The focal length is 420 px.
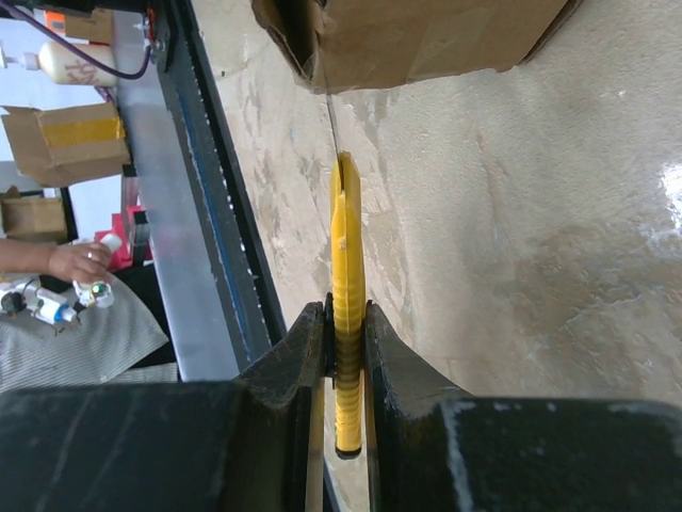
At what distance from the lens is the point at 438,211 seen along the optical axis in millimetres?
175

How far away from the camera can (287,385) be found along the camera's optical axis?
0.08 meters

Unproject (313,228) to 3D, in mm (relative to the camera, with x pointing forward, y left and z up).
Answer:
(273, 23, 22)

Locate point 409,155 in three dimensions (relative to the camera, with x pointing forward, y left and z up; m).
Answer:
(0.184, -0.026, 0.047)

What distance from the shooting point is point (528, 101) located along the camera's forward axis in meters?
0.13

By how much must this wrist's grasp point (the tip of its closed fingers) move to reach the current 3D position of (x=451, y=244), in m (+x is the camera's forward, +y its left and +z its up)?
(0.023, -0.043, 0.025)

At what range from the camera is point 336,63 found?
0.325 ft

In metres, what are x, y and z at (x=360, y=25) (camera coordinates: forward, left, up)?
(0.092, -0.002, 0.052)

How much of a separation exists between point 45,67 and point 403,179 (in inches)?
36.19

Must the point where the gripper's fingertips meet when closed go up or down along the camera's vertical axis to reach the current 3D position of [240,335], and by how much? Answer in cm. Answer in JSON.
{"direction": "down", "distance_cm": 5.7}

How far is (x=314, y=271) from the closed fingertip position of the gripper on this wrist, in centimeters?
13.6

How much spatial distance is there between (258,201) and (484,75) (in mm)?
238

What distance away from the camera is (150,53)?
0.57 m

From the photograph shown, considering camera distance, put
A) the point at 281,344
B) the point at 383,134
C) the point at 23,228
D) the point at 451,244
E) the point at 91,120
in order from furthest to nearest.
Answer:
the point at 23,228
the point at 91,120
the point at 383,134
the point at 451,244
the point at 281,344

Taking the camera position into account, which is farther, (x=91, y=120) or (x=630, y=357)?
(x=91, y=120)

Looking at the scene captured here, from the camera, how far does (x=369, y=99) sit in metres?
0.20

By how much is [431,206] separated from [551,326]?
68 millimetres

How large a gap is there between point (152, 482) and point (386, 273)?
18.7cm

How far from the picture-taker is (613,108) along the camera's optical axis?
112 millimetres

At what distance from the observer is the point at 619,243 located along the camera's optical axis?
11.7cm

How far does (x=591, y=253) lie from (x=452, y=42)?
73 millimetres

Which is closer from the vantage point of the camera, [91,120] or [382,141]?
[382,141]

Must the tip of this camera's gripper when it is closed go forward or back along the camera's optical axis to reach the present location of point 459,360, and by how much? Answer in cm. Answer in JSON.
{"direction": "forward", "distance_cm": 3.1}

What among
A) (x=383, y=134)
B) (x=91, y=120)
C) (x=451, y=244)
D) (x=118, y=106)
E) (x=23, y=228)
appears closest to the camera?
(x=451, y=244)

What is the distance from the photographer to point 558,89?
0.12m
